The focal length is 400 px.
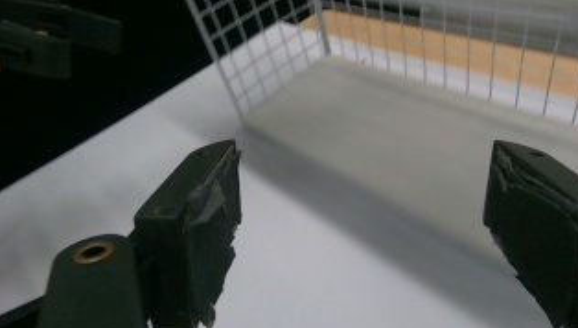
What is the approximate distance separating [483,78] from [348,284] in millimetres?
282

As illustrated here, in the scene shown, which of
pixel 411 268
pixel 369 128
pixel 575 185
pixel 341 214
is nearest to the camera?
pixel 575 185

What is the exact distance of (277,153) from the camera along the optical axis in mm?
431

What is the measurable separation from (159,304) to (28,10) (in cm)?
30.5

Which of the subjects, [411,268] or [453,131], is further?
[453,131]

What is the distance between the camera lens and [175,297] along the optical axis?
7.4 cm

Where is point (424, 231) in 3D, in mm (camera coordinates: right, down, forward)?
(108, 54, 313)

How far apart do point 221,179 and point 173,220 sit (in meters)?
0.020

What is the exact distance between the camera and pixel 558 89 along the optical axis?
38.7 centimetres

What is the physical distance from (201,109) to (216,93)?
3.7cm

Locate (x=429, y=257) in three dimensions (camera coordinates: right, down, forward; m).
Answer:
(0.108, 0.071, 0.299)

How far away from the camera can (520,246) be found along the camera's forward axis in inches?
3.19

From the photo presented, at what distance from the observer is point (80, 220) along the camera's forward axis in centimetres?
44.5

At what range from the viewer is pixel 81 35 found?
0.308 meters

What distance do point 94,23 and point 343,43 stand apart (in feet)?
1.125

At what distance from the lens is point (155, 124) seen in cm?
53.6

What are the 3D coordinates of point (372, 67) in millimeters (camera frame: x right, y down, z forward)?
(106, -122, 491)

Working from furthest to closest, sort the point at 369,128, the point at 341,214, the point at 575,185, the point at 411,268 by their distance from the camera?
the point at 369,128, the point at 341,214, the point at 411,268, the point at 575,185

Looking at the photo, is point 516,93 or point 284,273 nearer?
point 284,273

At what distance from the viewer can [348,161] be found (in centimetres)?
38.5

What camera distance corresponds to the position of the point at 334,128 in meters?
0.430

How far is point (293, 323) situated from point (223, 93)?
1.134ft
